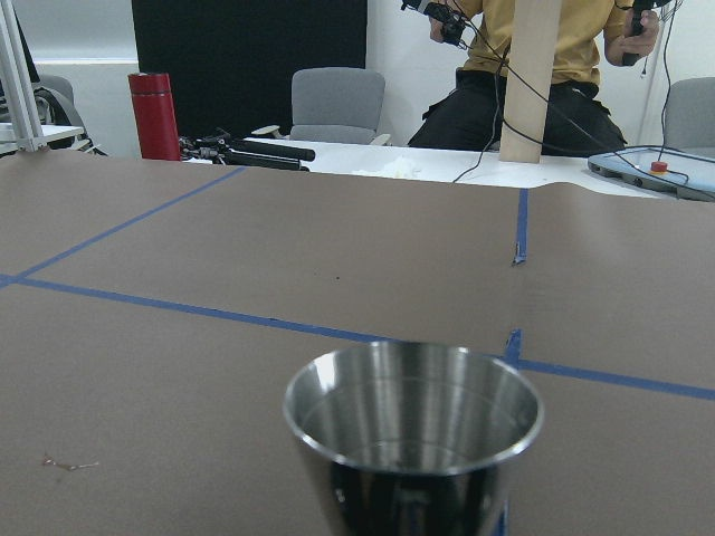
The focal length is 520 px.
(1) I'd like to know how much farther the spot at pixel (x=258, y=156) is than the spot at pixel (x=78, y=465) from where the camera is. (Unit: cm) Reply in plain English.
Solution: About 76.6 cm further away.
